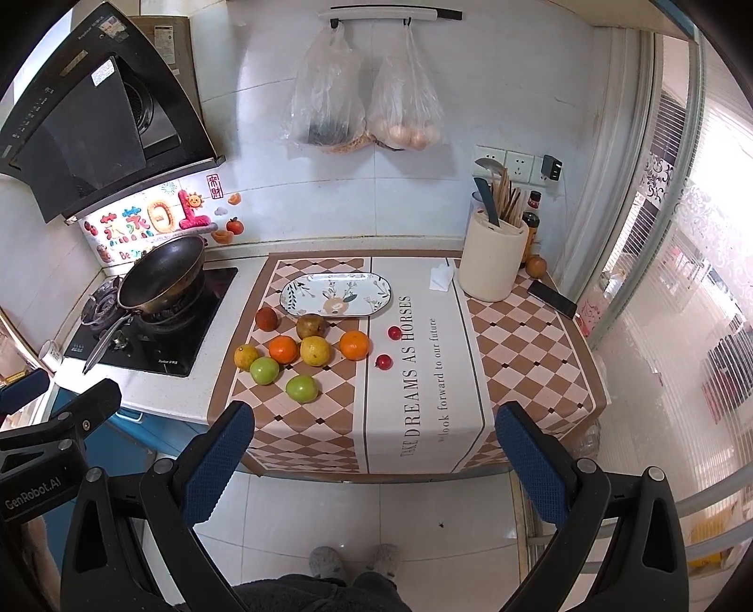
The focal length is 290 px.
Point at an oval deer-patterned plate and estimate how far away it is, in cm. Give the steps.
Pixel: (328, 294)
Opposite edges: (280, 295), (390, 295)
Apparent size = 390 - 280 = 110 px
Actual size ≈ 28.2 cm
Depth = focal length · actual size / apparent size = 290 · 28.2 / 110 = 74.3 cm
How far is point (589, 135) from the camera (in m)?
0.537
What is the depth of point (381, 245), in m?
0.872
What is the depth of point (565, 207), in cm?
73.1
